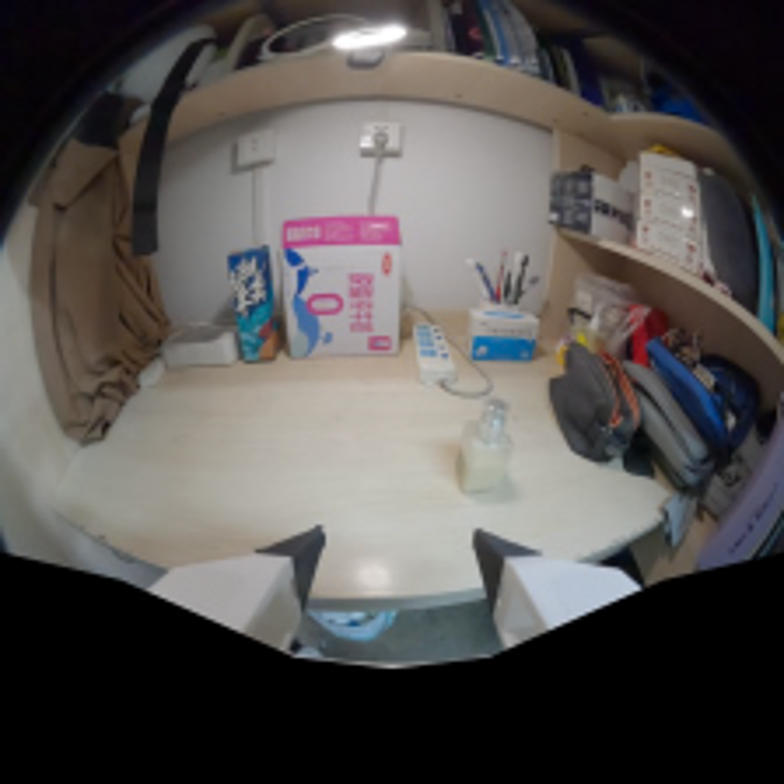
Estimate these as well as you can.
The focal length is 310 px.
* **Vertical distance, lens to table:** 28 centimetres
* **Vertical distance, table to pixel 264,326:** 8 centimetres
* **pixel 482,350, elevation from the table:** 3 centimetres
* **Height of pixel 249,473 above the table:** 0 centimetres
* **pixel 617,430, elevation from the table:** 7 centimetres
